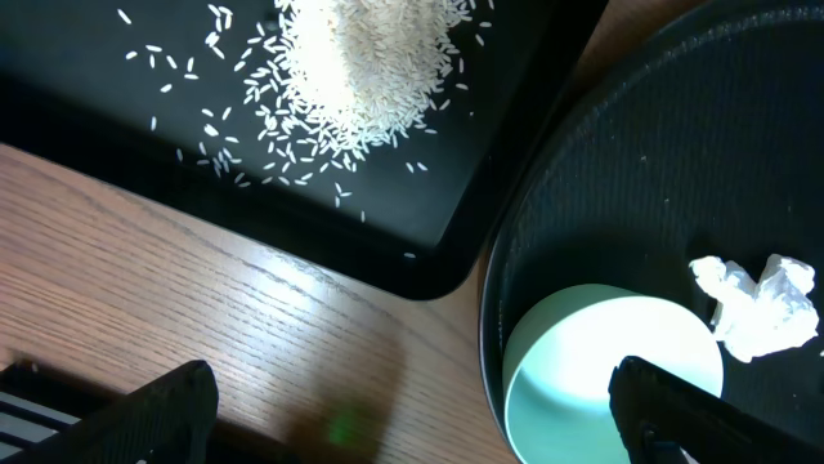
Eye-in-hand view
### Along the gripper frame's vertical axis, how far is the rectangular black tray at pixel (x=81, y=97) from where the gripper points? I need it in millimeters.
42 mm up

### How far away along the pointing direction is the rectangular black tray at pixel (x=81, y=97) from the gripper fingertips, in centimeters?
14.5 cm

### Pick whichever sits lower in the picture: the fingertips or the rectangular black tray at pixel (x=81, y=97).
the fingertips

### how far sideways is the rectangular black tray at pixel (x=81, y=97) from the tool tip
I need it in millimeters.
167 mm left

